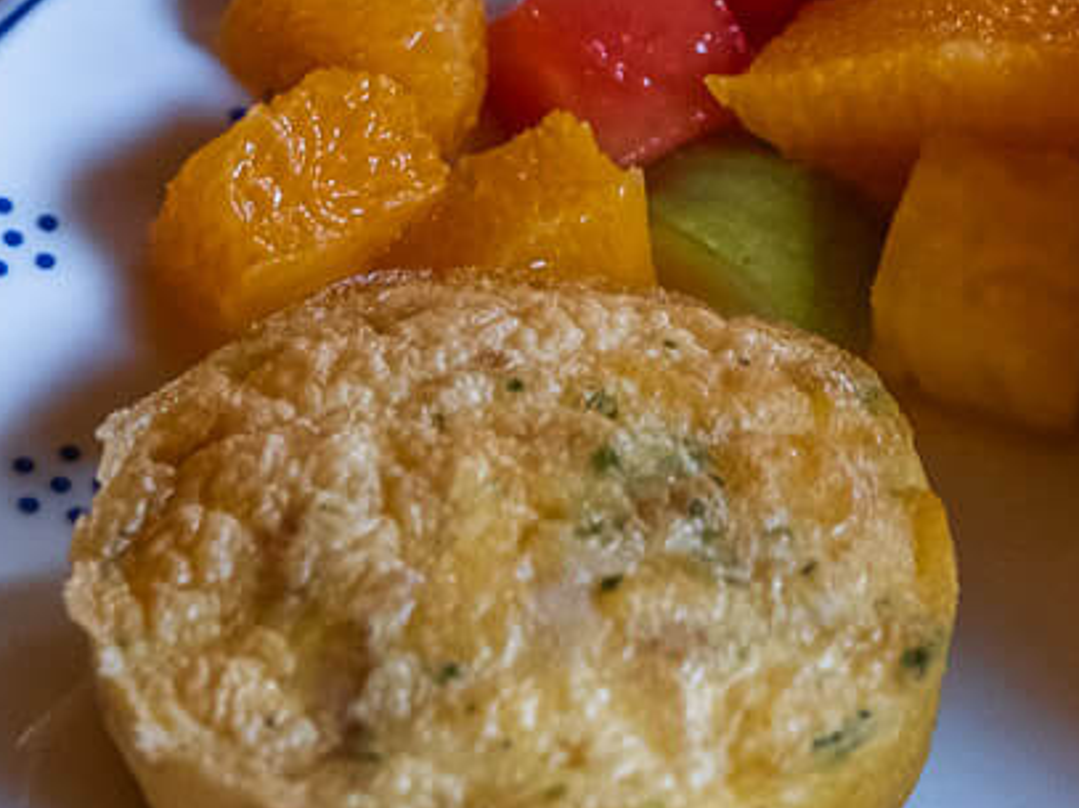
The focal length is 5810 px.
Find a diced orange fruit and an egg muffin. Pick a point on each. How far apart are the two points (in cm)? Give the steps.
Diced orange fruit: at (950, 75), depth ≈ 47.0 cm
Egg muffin: at (512, 639), depth ≈ 41.8 cm
Offset in the image plane ≈ 4.7 cm
Depth offset = 47.0 - 41.8 = 5.2 cm
Distance = √(offset in the image plane² + depth offset²) = √(4.7² + 5.2²) = 7.0 cm
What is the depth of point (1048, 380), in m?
0.459
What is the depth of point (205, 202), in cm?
46.0
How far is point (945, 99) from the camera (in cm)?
47.1
